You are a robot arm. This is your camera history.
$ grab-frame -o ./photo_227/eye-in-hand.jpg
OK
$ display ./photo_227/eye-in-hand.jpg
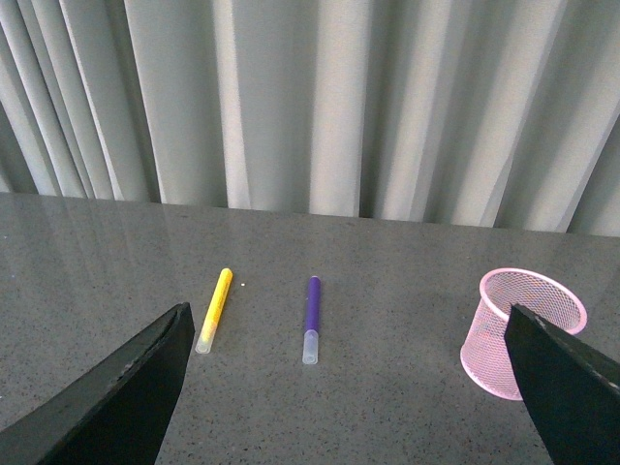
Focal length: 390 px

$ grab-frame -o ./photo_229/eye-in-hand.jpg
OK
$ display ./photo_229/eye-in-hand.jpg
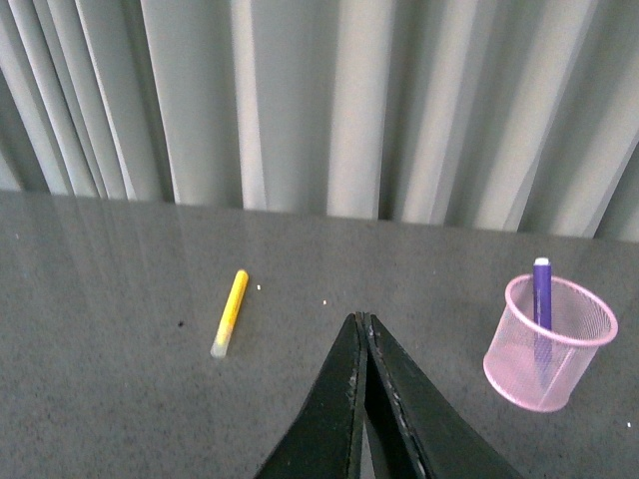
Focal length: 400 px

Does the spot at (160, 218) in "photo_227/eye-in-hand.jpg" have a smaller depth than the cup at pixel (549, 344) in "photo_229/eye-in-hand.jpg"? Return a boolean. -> false
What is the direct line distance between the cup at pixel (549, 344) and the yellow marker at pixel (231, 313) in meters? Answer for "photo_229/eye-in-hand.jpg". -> about 0.311 m
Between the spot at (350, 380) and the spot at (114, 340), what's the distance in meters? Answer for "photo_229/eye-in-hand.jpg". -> about 0.419 m
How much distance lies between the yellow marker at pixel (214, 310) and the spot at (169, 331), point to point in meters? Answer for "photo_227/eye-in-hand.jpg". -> about 0.372 m
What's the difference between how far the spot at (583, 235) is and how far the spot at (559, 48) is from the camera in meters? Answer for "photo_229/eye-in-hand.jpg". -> about 0.157 m
